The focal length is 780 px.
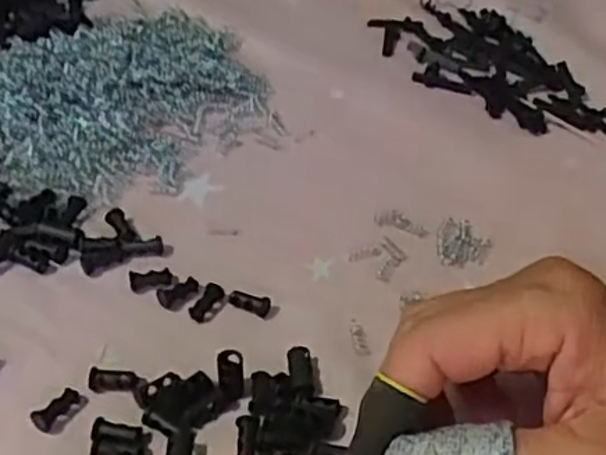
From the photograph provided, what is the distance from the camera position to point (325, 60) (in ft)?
1.519

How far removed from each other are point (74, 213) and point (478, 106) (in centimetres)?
21.9

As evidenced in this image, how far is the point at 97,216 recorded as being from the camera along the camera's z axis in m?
0.368

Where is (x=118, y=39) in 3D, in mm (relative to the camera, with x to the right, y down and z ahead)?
(-98, -102, 442)

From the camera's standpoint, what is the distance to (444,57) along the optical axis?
1.513 feet

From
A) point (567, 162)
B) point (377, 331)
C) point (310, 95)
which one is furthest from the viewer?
point (310, 95)

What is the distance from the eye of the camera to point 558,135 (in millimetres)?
405

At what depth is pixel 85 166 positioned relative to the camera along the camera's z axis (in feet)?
1.272

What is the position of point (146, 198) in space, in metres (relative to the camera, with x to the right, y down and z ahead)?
(-0.072, -0.014, 0.378)

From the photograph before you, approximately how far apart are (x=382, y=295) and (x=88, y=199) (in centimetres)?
14.5

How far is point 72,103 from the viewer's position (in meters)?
0.417

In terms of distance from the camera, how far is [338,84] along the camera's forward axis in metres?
0.443

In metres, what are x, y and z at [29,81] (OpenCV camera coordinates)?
(-0.138, -0.075, 0.425)

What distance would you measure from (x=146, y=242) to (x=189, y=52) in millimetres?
137

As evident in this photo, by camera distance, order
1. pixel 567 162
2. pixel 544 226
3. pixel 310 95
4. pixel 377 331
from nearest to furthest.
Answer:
pixel 377 331
pixel 544 226
pixel 567 162
pixel 310 95

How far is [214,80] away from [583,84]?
0.688 ft

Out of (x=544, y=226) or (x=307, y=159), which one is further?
(x=307, y=159)

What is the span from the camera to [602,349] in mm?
216

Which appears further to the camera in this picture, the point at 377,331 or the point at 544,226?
the point at 544,226

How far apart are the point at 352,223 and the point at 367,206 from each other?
12 millimetres

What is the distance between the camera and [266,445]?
27.6 cm

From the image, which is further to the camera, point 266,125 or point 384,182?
point 266,125

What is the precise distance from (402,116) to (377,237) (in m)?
0.092
